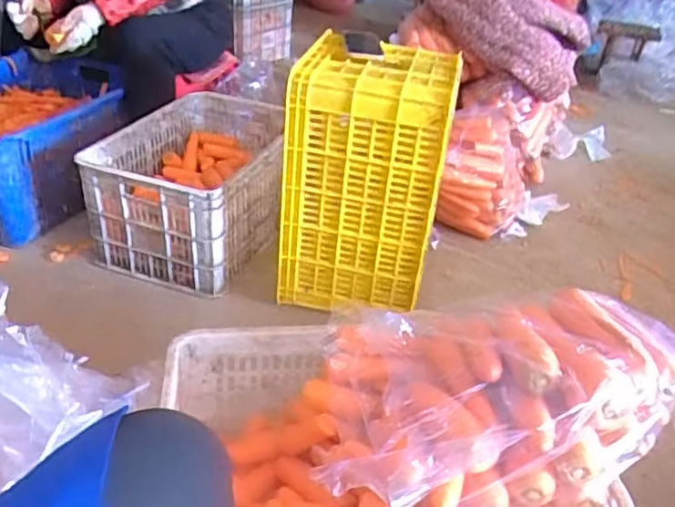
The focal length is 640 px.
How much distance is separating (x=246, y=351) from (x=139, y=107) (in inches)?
47.56

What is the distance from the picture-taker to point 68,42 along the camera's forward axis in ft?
5.280

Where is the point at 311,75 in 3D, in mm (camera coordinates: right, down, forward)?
(-47, -315, 1133)

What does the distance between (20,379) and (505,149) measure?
1.264m

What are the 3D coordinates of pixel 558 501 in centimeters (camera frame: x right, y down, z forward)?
(23.5, 26.3, 68.1)

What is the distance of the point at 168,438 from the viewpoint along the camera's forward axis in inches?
19.81

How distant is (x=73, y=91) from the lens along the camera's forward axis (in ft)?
6.019

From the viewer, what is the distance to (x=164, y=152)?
163.1 centimetres

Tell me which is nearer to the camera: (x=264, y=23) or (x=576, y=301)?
(x=576, y=301)

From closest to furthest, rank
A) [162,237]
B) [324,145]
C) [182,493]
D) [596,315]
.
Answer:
1. [182,493]
2. [596,315]
3. [324,145]
4. [162,237]

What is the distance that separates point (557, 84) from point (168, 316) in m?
1.260

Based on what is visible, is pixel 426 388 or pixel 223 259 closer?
pixel 426 388

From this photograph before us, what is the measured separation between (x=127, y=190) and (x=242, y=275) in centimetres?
35.9

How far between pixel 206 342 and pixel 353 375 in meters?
0.211

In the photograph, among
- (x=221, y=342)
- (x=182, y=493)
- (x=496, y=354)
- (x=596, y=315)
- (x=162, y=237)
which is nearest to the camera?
(x=182, y=493)

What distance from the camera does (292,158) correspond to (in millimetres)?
1201

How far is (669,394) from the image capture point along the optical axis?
2.272 ft

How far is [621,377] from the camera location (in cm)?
66.1

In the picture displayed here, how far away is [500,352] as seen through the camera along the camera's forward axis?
26.98 inches

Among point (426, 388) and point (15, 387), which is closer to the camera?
point (15, 387)

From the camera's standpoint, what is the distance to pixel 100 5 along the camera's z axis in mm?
1528

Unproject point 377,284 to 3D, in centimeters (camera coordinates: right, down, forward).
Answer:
(8.3, 6.4, 133.3)

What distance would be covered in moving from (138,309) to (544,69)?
1.269 meters
